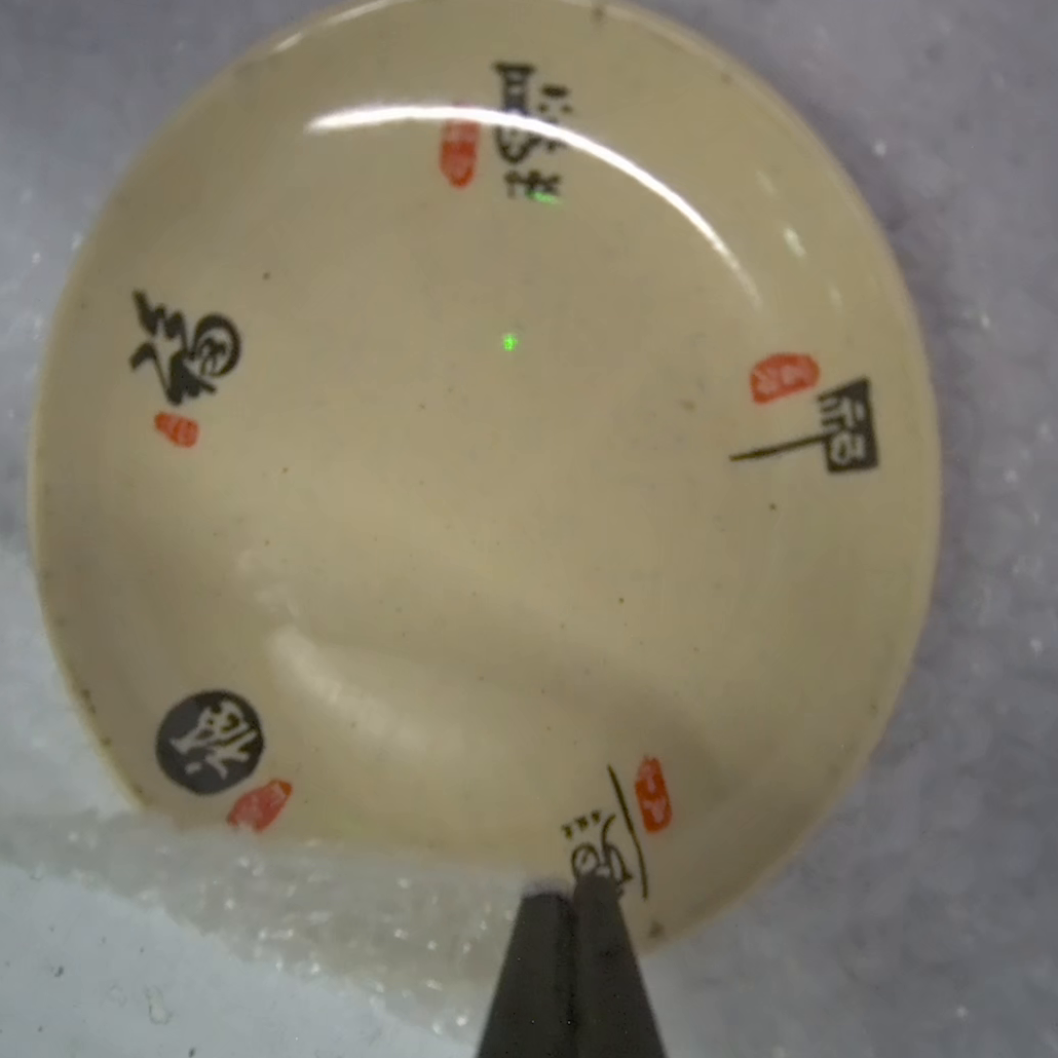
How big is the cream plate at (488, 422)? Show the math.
Actual size: about 15.5 cm
Opposite edges: (57, 319), (934, 552)
Apparent size = sqrt((934 - 57)^2 + (552 - 319)^2) = 907 px
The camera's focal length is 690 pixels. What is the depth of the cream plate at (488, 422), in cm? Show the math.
Distance = focal length * actual size / apparent size = 690 * 15.5 / 907 = 11.8 cm
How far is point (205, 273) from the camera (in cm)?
12.4
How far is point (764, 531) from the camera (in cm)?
11.6
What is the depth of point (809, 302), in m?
0.11
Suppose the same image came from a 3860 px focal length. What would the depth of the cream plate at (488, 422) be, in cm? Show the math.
Distance = focal length * actual size / apparent size = 3860 * 15.5 / 907 = 66.0 cm
